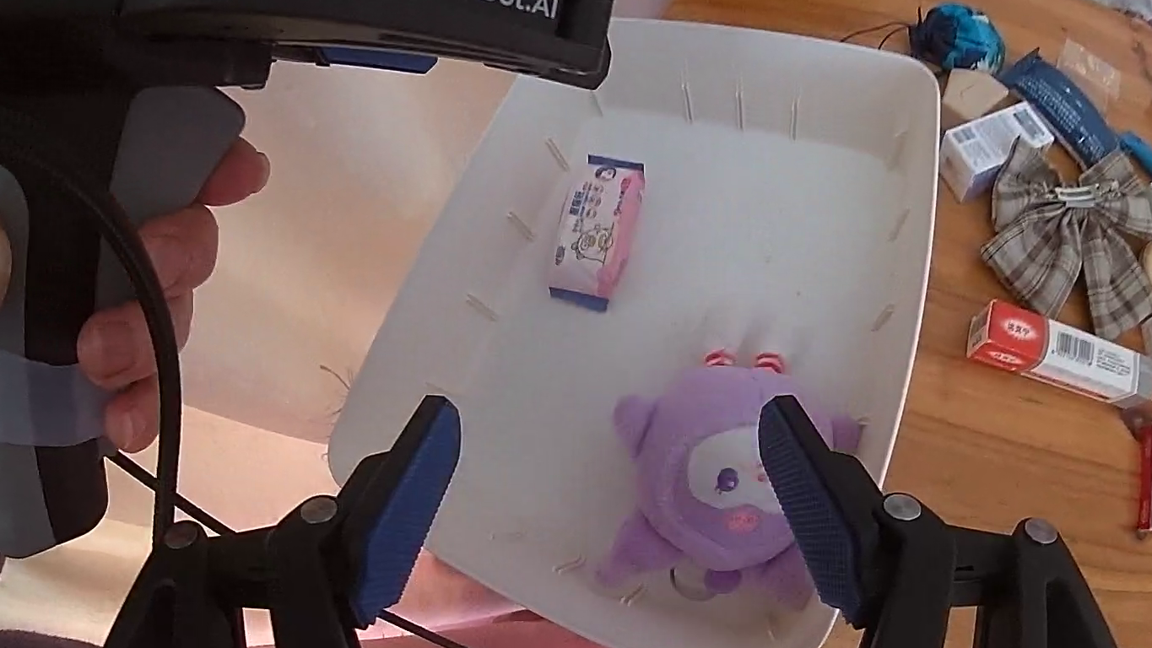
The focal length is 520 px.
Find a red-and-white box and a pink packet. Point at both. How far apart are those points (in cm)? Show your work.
Red-and-white box: at (1013, 339), depth ≈ 19.6 cm
Pink packet: at (600, 213), depth ≈ 30.3 cm
Difference across the image ≈ 21.5 cm
Depth difference = 30.3 − 19.6 = 10.7 cm
Total distance = √(difference across the image² + depth difference²) = √(21.5² + 10.7²) = 24.0 cm
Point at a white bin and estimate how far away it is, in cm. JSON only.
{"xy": [787, 156], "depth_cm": 29.1}
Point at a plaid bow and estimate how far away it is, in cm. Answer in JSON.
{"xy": [1041, 233], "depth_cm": 22.1}
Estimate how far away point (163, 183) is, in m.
0.086
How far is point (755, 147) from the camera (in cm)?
30.0
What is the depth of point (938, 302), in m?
0.244
